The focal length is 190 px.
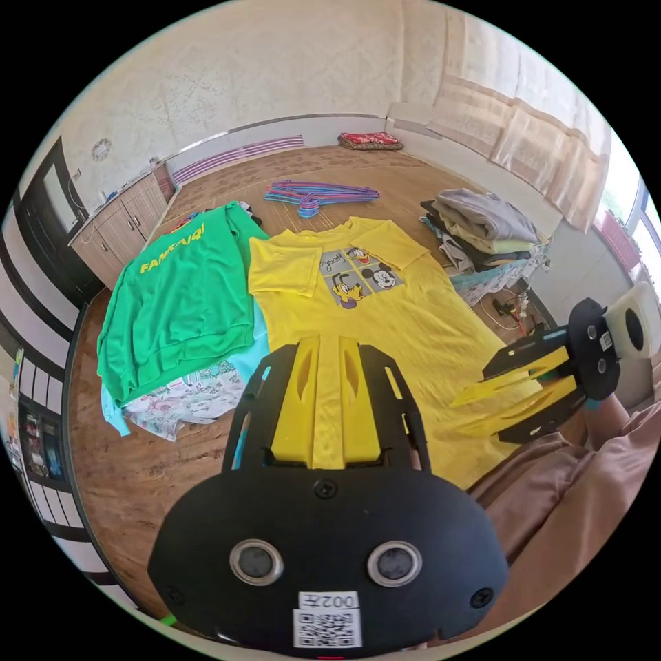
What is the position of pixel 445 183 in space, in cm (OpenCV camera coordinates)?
(90.5, -122.1, 110.8)

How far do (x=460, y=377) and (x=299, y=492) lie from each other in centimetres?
40.4

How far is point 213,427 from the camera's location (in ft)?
3.127

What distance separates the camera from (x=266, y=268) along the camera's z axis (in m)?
0.519

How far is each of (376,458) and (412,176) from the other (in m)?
1.769

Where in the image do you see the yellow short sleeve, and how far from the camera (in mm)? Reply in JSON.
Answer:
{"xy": [385, 310], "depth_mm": 484}

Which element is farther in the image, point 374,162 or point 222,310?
point 374,162

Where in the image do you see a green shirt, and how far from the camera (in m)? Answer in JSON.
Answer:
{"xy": [182, 295], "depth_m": 0.497}

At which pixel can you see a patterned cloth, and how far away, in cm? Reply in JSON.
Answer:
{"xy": [186, 403], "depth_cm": 52.5}

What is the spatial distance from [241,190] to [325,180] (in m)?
0.582

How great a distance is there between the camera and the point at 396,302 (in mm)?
496

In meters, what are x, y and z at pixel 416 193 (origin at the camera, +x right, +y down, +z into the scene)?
(0.510, -0.869, 0.936)

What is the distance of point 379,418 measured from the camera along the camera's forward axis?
0.073 metres

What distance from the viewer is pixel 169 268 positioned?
521 millimetres

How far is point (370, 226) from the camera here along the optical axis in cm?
68.3

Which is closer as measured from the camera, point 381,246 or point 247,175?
point 381,246

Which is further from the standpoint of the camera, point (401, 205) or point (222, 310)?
point (401, 205)

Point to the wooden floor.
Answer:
(138,468)

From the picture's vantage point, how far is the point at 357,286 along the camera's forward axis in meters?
0.527

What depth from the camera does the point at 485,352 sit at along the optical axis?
359mm

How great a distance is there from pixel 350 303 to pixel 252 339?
26.0 centimetres
